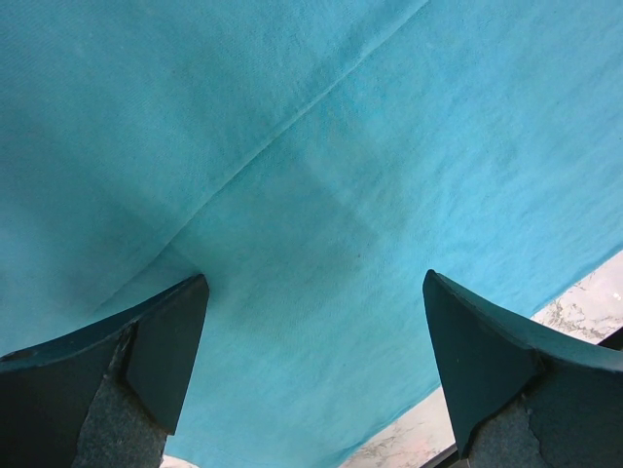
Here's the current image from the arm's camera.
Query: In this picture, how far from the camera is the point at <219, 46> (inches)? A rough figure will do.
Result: It's about 4 in away.
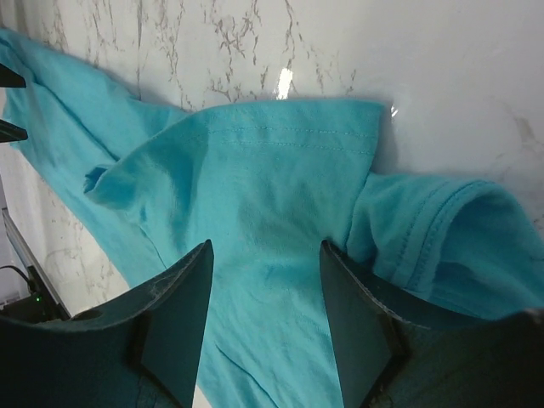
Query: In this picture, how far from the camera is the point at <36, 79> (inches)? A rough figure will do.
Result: It's about 14 in away.
